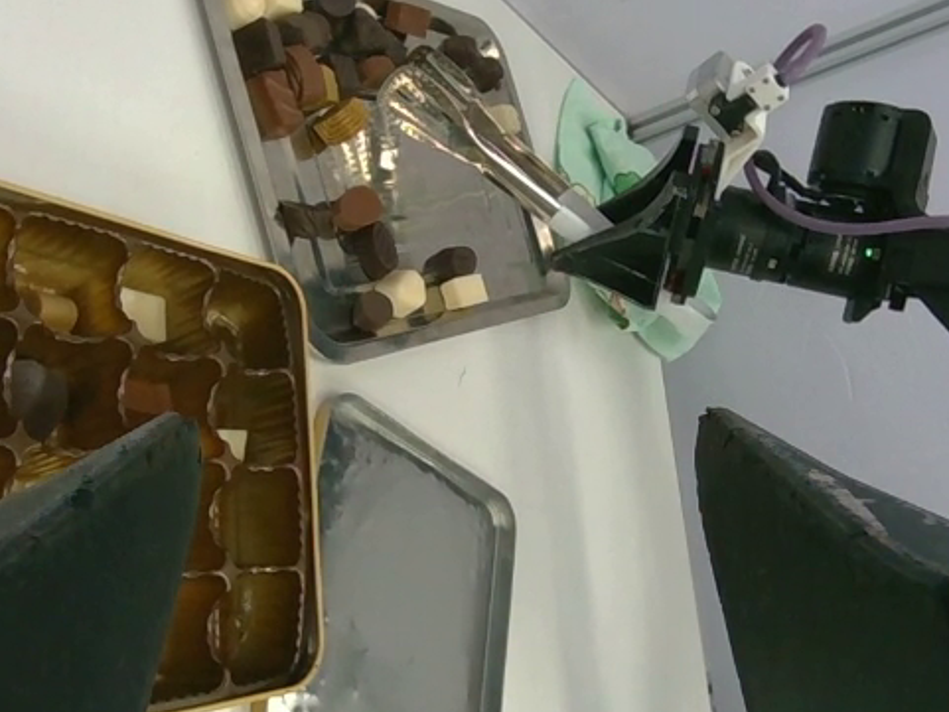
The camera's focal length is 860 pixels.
Prompt: Determine if the end effector, advanced 1 cm along its pointing direction, would still be short of the gold tin at (247, 659).
A. No
B. Yes
Response: B. Yes

Prompt: For alignment with the dark chocolate at (259, 44), would you move the gripper left or right?
A. left
B. right
Response: A. left

Prompt: What side-to-side motion aligns the claw with the gold tin at (247, 659)?
A. 7.9 cm left
B. 7.9 cm right
Response: A. 7.9 cm left

Prompt: Project the fingertip-to-dark chocolate at (259, 44) vector onto the approach axis: how long is it?
A. 54.1 cm
B. 86.0 cm
C. 34.0 cm
Response: C. 34.0 cm

